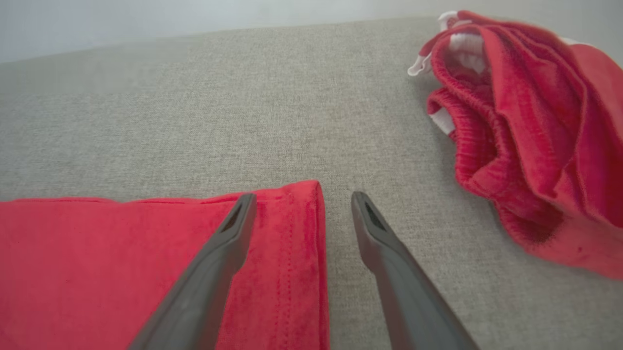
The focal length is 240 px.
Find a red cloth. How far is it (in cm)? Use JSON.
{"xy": [535, 108], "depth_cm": 9.6}
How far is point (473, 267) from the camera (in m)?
0.108
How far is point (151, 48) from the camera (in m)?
0.204
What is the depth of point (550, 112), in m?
0.094
